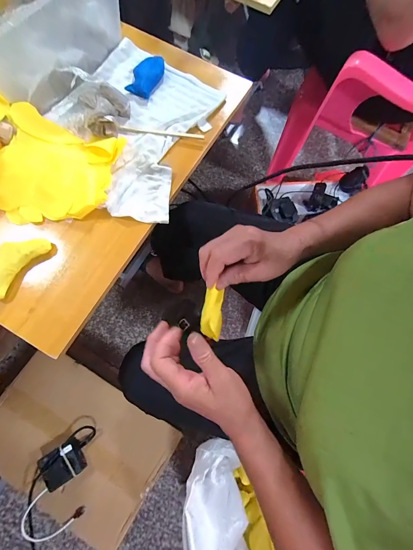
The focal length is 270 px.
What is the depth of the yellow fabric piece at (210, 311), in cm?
31.6
